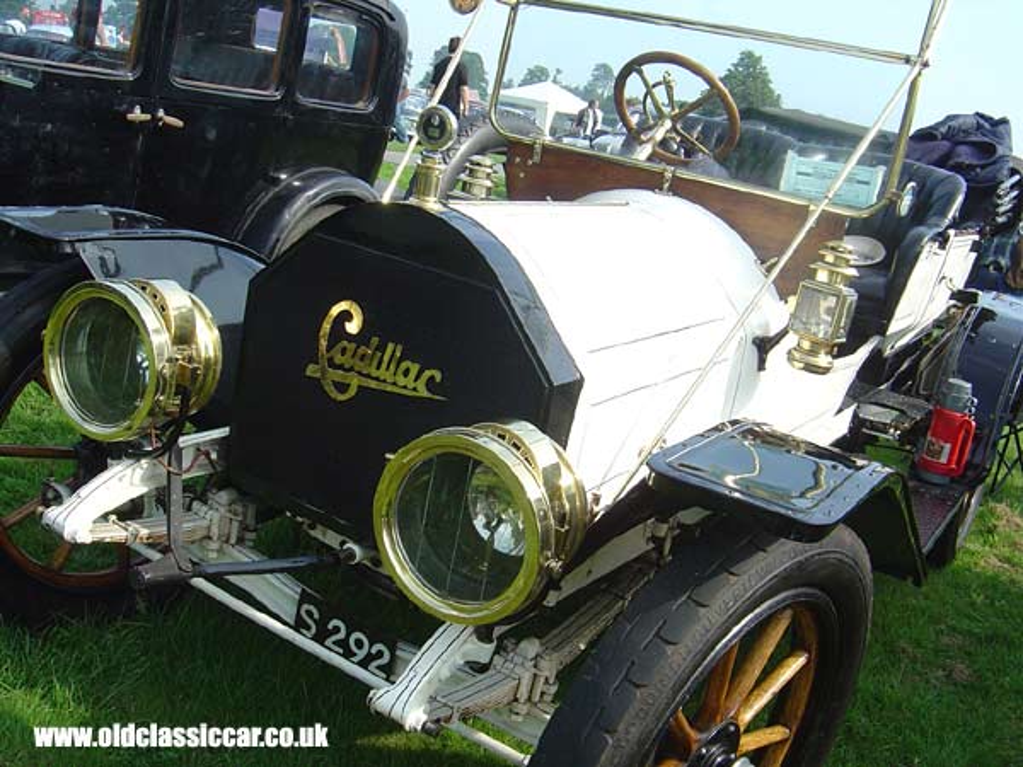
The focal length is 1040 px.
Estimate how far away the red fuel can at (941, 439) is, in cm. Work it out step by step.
Endpoints: (955, 411), (932, 479)
True span ≈ 22.8 cm
Span in the image = √((955 - 932)² + (479 - 411)²) = 72 px
Depth = focal length · true span / span in the image = 1040 · 22.8 / 72 = 329.3 cm
